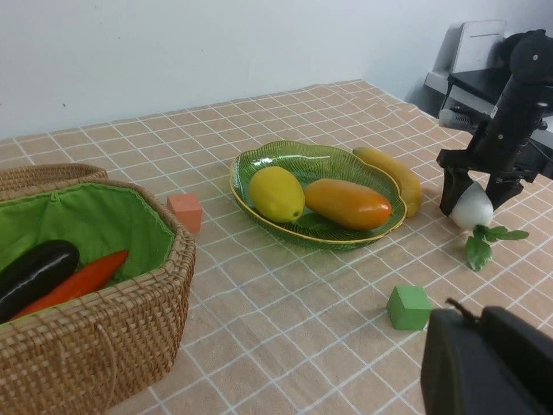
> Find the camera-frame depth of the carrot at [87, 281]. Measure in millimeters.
About 496mm.
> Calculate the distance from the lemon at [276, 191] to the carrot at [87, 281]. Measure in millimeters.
About 287mm.
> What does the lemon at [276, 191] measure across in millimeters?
About 68mm.
